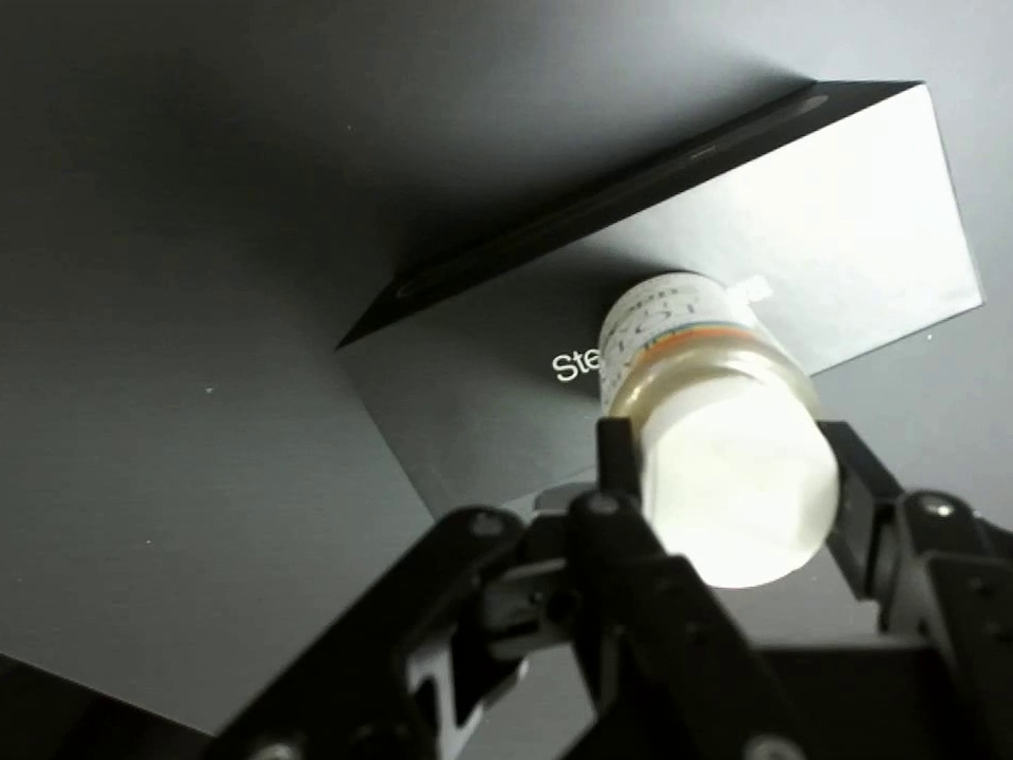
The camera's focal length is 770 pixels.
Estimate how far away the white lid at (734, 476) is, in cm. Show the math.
True span ≈ 4.1 cm
Edge pixels: (682, 389), (791, 571)
Span in the image = √((791 - 682)² + (571 - 389)²) = 212 px
Depth = focal length · true span / span in the image = 770 · 4.1 / 212 = 14.9 cm
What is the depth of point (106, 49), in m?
0.304
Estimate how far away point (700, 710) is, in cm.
7.4
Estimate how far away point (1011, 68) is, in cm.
32.7
